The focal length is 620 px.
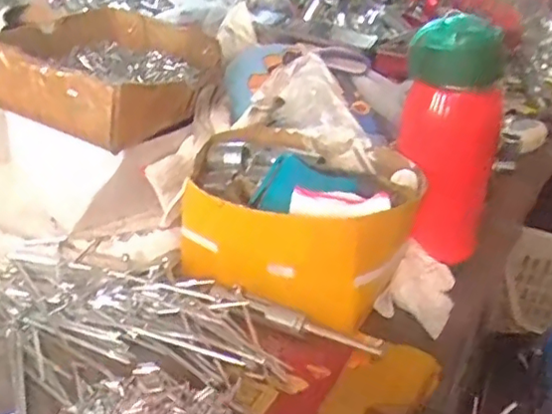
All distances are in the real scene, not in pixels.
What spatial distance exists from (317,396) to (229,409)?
6.3 cm

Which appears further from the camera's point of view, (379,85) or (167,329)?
(379,85)

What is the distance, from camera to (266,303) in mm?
460

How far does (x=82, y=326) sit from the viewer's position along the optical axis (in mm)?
441

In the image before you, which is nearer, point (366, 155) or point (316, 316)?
point (316, 316)

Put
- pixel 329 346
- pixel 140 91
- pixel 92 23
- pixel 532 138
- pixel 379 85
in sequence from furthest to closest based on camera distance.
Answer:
pixel 532 138
pixel 379 85
pixel 92 23
pixel 140 91
pixel 329 346

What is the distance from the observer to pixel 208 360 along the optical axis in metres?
0.42

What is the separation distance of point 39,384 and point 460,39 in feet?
1.30

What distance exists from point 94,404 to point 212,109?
0.30 m

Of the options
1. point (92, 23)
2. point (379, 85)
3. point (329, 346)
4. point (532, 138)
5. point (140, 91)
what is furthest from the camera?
point (532, 138)

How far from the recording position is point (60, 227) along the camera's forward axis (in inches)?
22.64

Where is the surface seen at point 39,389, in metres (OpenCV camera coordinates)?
(-0.152, 0.117, 0.392)

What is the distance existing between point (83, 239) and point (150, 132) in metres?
0.11

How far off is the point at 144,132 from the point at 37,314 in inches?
7.01

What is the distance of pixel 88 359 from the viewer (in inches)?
16.46

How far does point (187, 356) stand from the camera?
0.42 m

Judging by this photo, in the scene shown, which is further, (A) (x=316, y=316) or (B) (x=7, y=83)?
(B) (x=7, y=83)

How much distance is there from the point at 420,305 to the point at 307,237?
117 mm

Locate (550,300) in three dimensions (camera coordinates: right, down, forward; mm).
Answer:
(571, 194, 1309)

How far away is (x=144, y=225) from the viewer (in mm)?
570

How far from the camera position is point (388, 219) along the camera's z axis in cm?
42.0

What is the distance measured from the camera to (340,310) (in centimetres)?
45.5

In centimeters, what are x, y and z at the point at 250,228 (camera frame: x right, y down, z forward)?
(-1.8, 1.5, 43.7)
